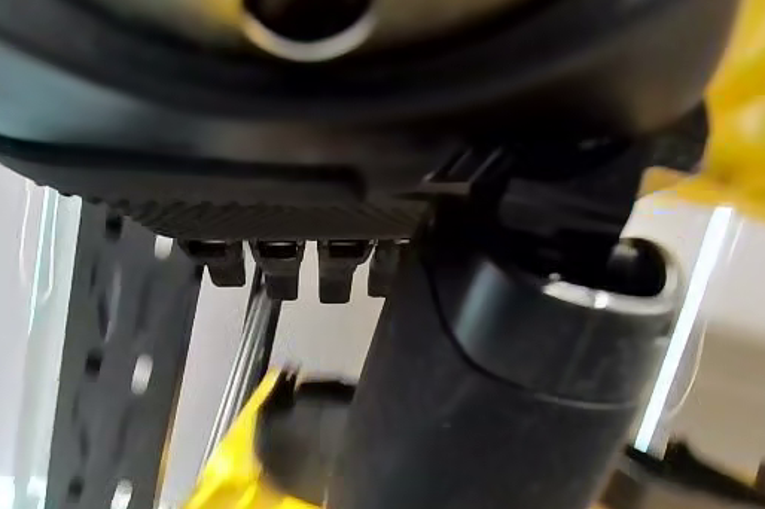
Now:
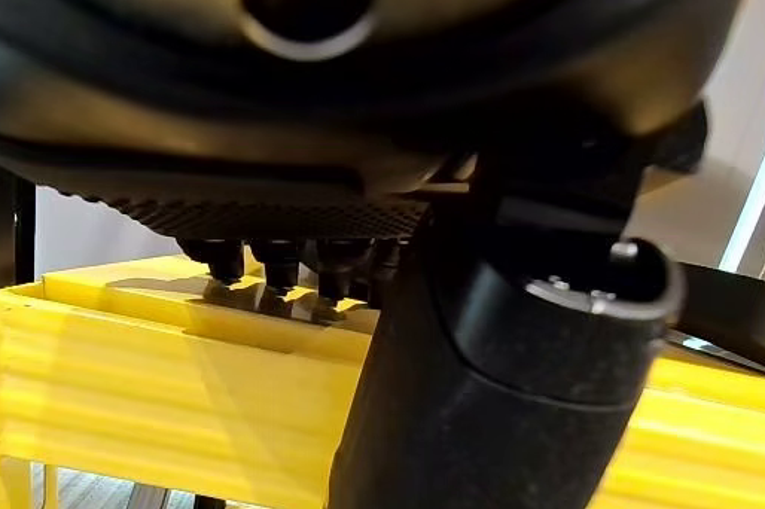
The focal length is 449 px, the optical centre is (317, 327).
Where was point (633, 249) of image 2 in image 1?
on the gripper
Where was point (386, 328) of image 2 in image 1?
on the gripper
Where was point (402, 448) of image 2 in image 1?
on the gripper
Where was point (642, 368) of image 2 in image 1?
on the gripper
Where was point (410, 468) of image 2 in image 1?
on the gripper
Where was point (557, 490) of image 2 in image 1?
on the gripper
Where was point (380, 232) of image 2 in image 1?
on the gripper
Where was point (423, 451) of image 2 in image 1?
on the gripper
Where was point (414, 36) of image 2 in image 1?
on the gripper
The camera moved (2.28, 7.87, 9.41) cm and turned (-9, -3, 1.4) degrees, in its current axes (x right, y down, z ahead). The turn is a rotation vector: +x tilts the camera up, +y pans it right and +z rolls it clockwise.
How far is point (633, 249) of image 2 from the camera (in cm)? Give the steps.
Match in image 1: it moves with the camera, so can't triangulate
Estimated depth ≈ 6.3 cm
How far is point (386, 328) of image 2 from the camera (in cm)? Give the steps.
Match in image 1: it moves with the camera, so can't triangulate
Estimated depth ≈ 7.6 cm
